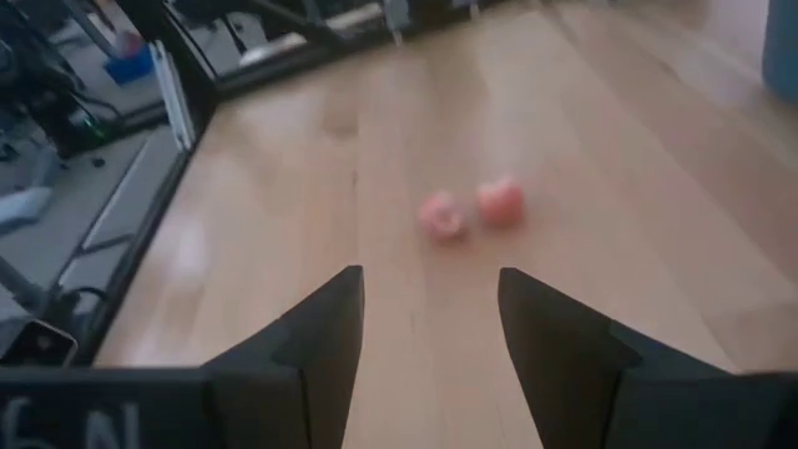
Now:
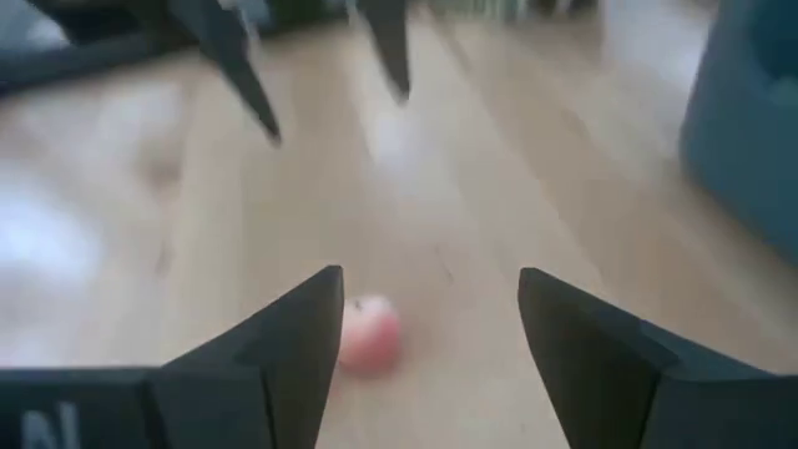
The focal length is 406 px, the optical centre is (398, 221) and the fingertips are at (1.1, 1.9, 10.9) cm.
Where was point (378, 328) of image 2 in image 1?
[509, 192]
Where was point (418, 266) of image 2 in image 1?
[534, 168]
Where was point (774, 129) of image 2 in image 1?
out of view
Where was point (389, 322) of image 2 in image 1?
[516, 189]
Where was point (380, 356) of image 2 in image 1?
[510, 212]
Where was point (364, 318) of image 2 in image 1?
[499, 188]
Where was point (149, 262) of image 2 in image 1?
[344, 183]
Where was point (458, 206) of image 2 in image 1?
[561, 131]
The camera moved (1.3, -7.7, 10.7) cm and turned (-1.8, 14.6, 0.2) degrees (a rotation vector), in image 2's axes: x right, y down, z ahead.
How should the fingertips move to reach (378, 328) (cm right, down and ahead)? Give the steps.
Same point in image 1: (509, 192)
Lens distortion: small
With the camera's turn undone = (509, 192) rotated by (1.8, -14.6, -0.2) degrees = (403, 180)
Disparity in y = 180 - 328 = -148 px
Pixels from centre = 180 - 221 = -41 px
Depth = (focal length * move down - pixels from centre * move ahead) / disparity = (406 * (-7.7) - (-41) * 10.7) / (-148) = (-3126.2 - (-438.7)) / (-148) = -2687.5 / (-148) = 18.2 cm
Right of the camera = (x - centre x) * depth / focal length = (378 - 398) * 18.2 / 406 = -0.9 cm
Down from the camera = (y - centre y) * depth / focal length = (328 - 221) * 18.2 / 406 = 4.8 cm
Offset = (right, down, depth) - fingertips = (-0.9, 4.8, 18.2) - (1.1, 1.9, 10.9) = (-2.0, 2.9, 7.3) cm
Is that point where the fingertips would close? no
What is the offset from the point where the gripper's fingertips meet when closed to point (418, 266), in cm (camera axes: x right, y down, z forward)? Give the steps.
Same point in image 1: (534, 168)
Lens distortion: small
With the camera's turn undone = (534, 168) rotated by (1.8, -14.6, -0.2) degrees = (426, 158)
Disparity in y = 158 - 266 = -108 px
Pixels from centre = 158 - 221 = -63 px
Depth = (focal length * move down - pixels from centre * move ahead) / disparity = (406 * (-7.7) - (-63) * 10.7) / (-108) = (-3126.2 - (-674.1)) / (-108) = -2452.1 / (-108) = 22.7 cm
Right of the camera = (x - centre x) * depth / focal length = (418 - 398) * 22.7 / 406 = 1.1 cm
Down from the camera = (y - centre y) * depth / focal length = (266 - 221) * 22.7 / 406 = 2.5 cm
Offset = (right, down, depth) - fingertips = (1.1, 2.5, 22.7) - (1.1, 1.9, 10.9) = (0.0, 0.6, 11.8) cm
Is that point where the fingertips would close? no
